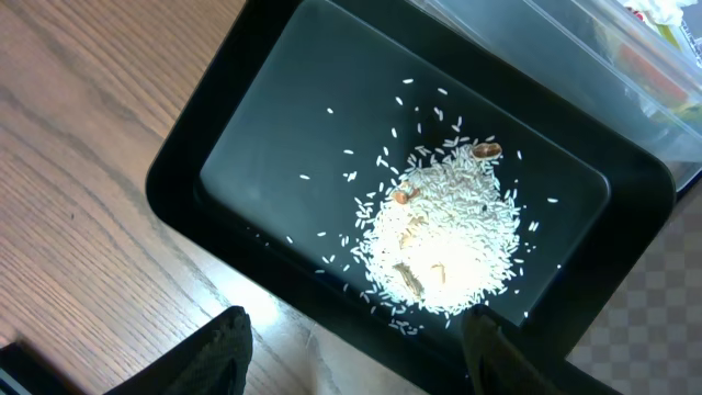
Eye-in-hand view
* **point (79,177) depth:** 26.2 cm
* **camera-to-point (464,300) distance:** 24.8 cm
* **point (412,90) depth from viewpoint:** 24.0 cm
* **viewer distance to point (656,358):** 24.3 cm
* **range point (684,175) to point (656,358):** 12.6 cm
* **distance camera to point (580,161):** 23.7 cm
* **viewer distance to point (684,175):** 22.7 cm
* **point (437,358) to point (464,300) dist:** 4.6 cm
